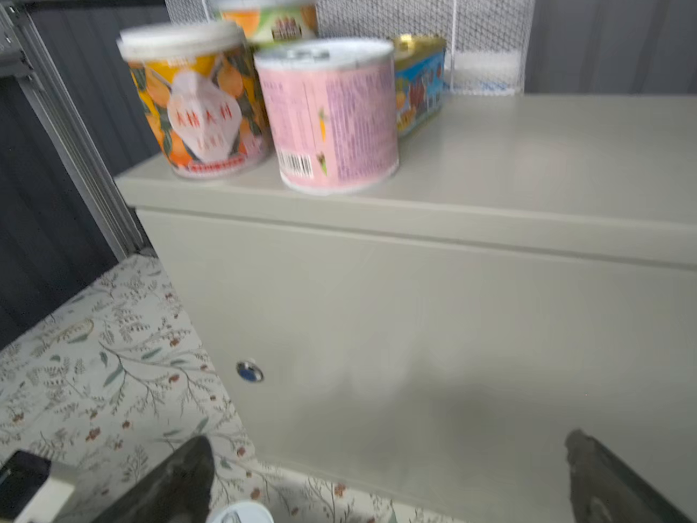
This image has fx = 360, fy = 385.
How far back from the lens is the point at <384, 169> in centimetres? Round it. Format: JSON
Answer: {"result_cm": 21}
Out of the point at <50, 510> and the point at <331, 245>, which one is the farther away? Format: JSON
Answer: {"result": "point at <50, 510>"}
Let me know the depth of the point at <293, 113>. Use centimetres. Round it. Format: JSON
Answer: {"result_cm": 19}
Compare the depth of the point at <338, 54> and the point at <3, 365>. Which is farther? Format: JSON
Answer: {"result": "point at <3, 365>"}
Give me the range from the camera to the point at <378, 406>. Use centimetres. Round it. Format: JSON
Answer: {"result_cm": 31}
